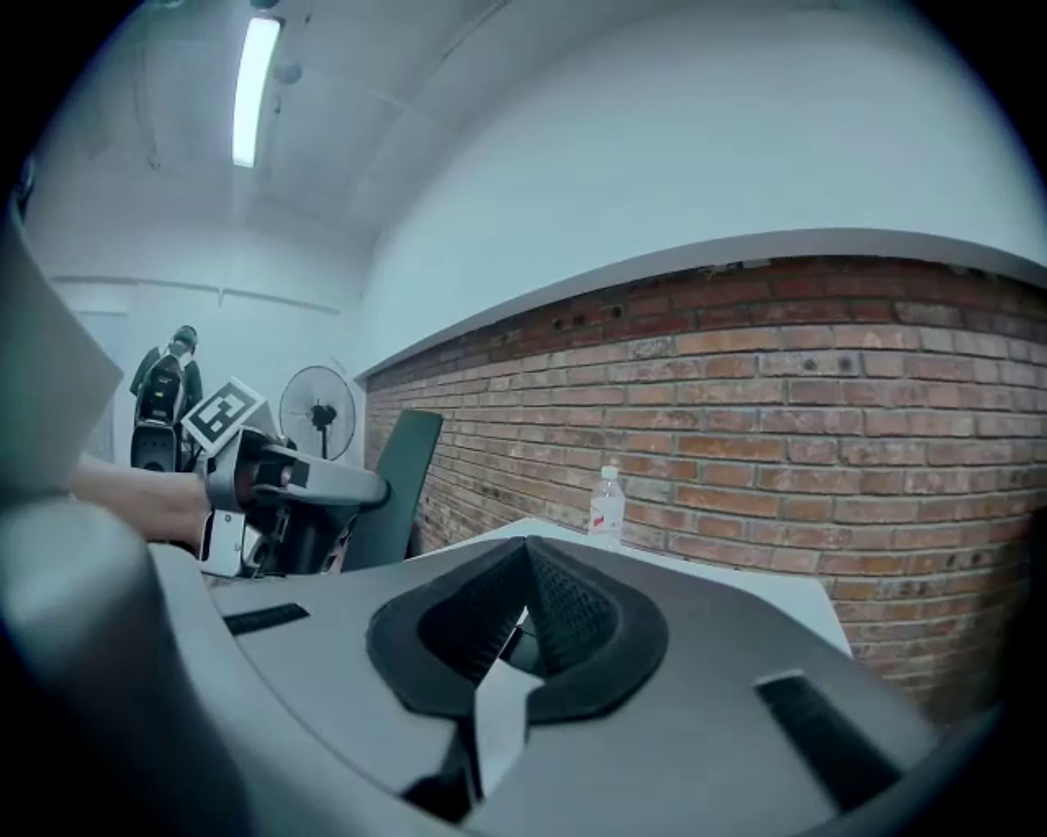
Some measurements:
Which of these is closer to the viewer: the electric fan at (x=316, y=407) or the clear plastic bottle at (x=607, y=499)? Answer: the clear plastic bottle
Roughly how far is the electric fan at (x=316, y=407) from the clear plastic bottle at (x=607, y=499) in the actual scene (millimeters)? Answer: 2174 mm
